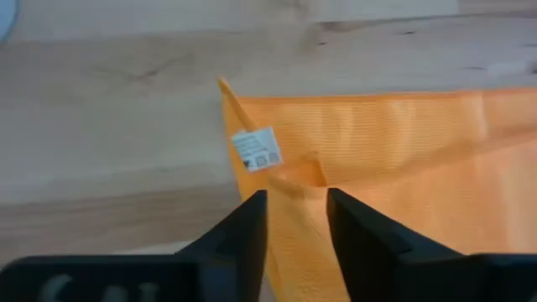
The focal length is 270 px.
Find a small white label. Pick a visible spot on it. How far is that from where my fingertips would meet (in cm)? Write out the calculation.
Where the fingertips would meet: pixel (296, 201), depth ≈ 11.0 cm
Small white label: pixel (255, 150), depth ≈ 15.3 cm
Forward = object depth − fingertip depth = 15.3 − 11.0 = 4.3 cm
Right of the fingertips ≈ -1.9 cm
Down from the fingertips ≈ -2.1 cm
Distance = √(forward² + right² + down²) = √(4.3² + (-1.9)² + (-2.1)²) = 5.1 cm
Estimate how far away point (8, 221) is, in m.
0.143
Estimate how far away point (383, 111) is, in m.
0.181
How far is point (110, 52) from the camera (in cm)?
16.8
